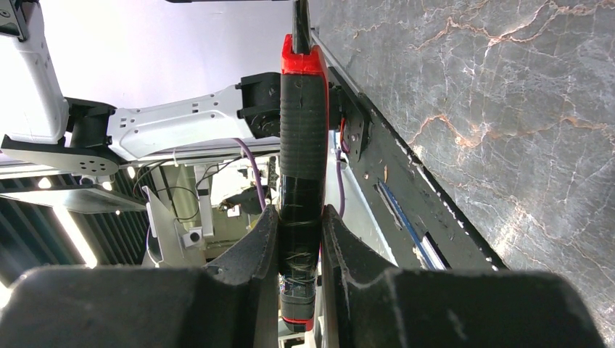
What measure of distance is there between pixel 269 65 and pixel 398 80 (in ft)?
1.614

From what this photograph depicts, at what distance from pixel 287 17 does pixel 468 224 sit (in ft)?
2.008

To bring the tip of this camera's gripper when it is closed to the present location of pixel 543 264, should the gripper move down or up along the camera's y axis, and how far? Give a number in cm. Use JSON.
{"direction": "down", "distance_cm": 2.9}

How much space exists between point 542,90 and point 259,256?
15.9 cm

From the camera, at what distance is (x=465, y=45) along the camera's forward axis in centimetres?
20.4

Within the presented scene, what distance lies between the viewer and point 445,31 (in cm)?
22.3

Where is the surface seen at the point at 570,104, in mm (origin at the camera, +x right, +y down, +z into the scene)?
(119, -32, 139)

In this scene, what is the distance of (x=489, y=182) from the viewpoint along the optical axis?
194 mm

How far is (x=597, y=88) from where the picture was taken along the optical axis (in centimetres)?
12.8

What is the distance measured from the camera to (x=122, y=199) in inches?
31.58

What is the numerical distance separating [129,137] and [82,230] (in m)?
3.796

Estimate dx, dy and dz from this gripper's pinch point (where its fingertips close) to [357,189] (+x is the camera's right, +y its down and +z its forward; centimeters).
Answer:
(7.5, 0.4, 30.2)

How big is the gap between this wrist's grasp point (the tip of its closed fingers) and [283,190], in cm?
3.7

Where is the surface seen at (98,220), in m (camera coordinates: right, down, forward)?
(-2.457, 0.543, 3.692)

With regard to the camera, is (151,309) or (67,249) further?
(67,249)

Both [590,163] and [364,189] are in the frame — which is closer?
[590,163]

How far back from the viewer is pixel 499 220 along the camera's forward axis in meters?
0.189

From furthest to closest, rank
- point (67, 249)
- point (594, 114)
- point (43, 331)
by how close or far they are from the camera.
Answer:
point (67, 249) > point (594, 114) > point (43, 331)

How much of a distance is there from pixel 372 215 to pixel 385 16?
0.755 ft

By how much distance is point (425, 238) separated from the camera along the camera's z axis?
28.0cm

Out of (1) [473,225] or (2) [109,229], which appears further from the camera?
(2) [109,229]

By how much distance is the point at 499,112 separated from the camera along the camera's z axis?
0.181m

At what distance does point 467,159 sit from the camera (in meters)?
0.213

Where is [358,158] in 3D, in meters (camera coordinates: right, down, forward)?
(0.070, -0.022, 0.420)

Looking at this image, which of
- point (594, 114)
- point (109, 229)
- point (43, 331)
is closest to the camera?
point (43, 331)

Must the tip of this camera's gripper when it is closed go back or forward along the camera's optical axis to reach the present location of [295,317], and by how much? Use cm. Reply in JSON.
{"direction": "back", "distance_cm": 2.9}

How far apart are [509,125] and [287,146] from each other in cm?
13.9
